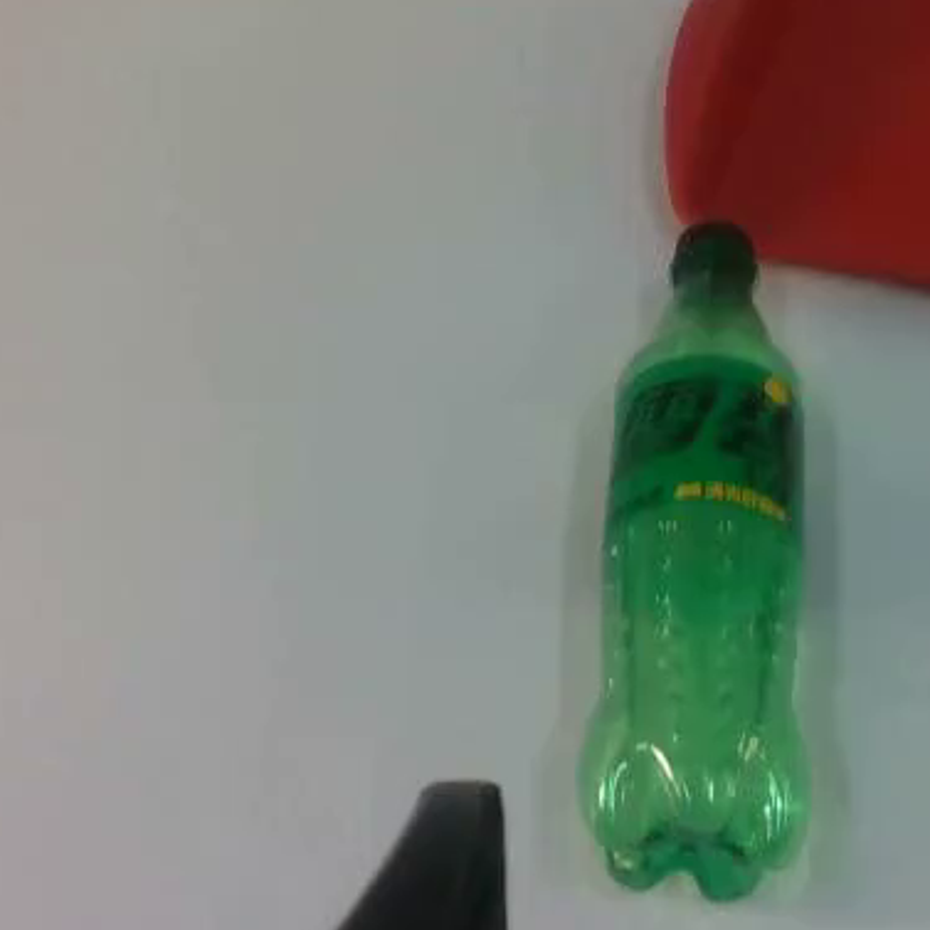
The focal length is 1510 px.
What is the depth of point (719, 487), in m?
0.433
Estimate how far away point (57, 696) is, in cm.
46.8
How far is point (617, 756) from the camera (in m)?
0.403
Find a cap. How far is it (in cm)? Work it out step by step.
Pixel: (714, 250)
Endpoints: (674, 255), (753, 255)
Size in pixels = 753 - 674 = 79 px
Physical size: about 2.8 cm
Depth = focal length * physical size / size in pixels = 1510 * 2.8 / 79 = 53.5 cm
